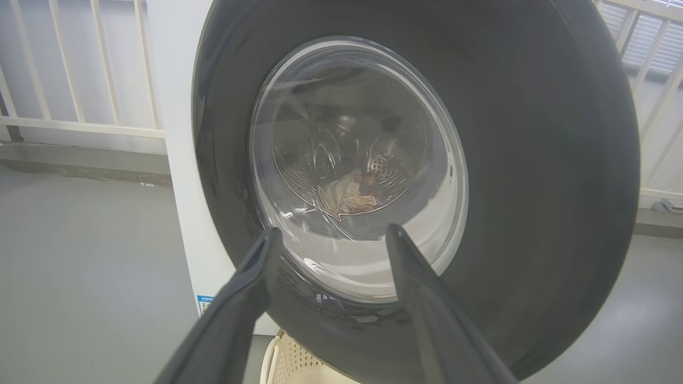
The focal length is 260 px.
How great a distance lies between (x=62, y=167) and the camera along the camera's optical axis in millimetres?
1106

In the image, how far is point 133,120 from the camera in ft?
3.562

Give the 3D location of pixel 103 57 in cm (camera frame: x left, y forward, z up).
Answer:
(92.2, 95.2, 49.8)

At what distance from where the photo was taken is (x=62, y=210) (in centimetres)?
94.7

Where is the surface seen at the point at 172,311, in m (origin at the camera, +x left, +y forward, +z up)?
(0.417, 0.626, -0.311)

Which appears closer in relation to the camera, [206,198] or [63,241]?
[206,198]

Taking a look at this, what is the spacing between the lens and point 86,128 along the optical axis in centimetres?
108.4

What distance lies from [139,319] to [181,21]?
0.656 meters

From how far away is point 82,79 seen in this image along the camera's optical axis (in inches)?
39.41

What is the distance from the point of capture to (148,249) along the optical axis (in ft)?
2.684

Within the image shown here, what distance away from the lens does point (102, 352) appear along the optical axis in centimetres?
51.1

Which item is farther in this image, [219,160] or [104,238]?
[104,238]

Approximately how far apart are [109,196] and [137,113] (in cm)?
37.4

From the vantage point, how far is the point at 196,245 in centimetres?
46.8

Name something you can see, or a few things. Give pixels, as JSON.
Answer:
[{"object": "door glass", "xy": [352, 160]}]

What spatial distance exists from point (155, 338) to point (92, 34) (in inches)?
44.42

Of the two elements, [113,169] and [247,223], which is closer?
[247,223]

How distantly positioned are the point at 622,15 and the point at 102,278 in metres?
1.974
